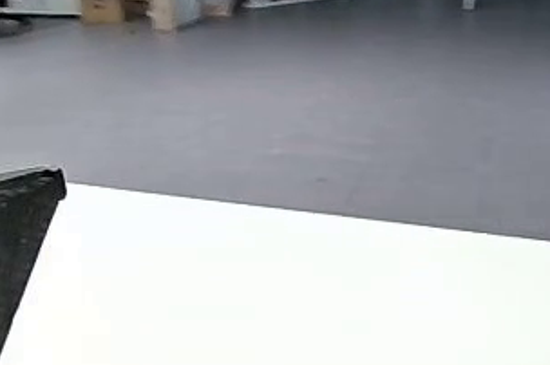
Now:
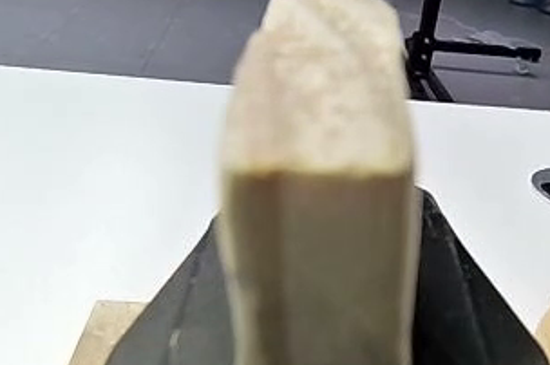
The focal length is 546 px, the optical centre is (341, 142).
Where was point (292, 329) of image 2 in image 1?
out of view
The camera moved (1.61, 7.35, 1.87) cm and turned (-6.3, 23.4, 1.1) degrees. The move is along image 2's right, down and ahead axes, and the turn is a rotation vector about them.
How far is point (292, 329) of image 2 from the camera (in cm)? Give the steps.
Same point in image 1: out of view, so can't triangulate
Depth by eye ≈ 5.2 cm
